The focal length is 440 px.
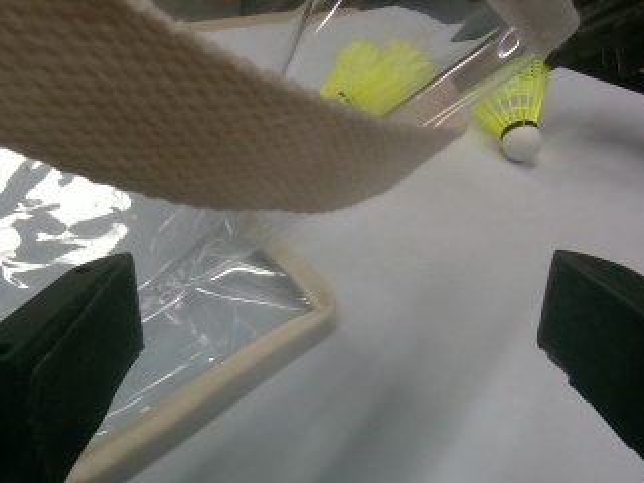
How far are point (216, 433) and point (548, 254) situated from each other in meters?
0.205

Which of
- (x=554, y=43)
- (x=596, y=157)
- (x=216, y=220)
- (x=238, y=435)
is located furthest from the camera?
(x=596, y=157)

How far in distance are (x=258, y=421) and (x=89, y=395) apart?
0.296ft

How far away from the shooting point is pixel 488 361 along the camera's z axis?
7.42 inches

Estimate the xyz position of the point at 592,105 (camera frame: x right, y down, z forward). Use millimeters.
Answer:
(273, -138, 456)

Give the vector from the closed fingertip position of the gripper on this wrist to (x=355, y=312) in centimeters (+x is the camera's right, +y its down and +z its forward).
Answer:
(1.2, 2.4, 8.1)

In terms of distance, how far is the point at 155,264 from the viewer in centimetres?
19.2

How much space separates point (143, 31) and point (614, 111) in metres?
0.527

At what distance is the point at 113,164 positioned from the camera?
0.178 ft

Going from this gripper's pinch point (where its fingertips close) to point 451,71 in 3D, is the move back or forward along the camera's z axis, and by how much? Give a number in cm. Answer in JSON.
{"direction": "forward", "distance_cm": 2.0}

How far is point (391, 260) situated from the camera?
22.5cm

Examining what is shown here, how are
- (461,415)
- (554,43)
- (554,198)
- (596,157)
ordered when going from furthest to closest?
(596,157), (554,198), (461,415), (554,43)

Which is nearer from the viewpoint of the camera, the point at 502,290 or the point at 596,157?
the point at 502,290

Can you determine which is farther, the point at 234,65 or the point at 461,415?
the point at 461,415

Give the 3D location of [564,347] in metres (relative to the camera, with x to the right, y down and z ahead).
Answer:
(0.047, 0.020, 0.087)

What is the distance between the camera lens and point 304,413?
0.155 m

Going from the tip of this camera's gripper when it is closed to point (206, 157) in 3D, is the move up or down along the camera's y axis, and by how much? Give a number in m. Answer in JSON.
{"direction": "up", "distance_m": 0.019}

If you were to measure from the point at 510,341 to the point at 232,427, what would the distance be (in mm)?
127

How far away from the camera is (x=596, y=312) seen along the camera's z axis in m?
0.079

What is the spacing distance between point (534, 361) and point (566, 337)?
0.397ft

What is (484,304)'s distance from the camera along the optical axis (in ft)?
0.700

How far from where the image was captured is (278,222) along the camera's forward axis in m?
0.233

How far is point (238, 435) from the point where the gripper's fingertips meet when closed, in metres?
0.072

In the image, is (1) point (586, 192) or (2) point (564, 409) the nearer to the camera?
(2) point (564, 409)

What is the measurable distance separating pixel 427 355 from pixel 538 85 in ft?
0.871

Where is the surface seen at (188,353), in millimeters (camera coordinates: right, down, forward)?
(-51, 42, 162)

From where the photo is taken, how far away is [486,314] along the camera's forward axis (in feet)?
0.684
